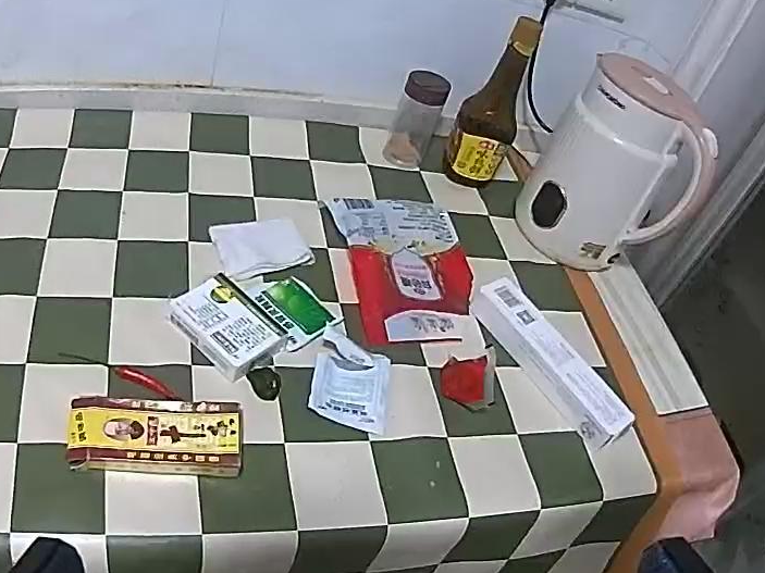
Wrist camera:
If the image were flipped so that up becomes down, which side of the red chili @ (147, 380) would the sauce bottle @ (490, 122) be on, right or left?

Right.

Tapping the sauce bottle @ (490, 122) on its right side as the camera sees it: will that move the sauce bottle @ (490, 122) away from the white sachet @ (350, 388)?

No.

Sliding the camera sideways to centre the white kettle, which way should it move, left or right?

Right.

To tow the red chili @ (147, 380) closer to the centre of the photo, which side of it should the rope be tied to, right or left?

Right.

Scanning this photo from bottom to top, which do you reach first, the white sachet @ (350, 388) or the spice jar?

The white sachet.

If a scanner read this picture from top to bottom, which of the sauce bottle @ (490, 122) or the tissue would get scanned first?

The sauce bottle.

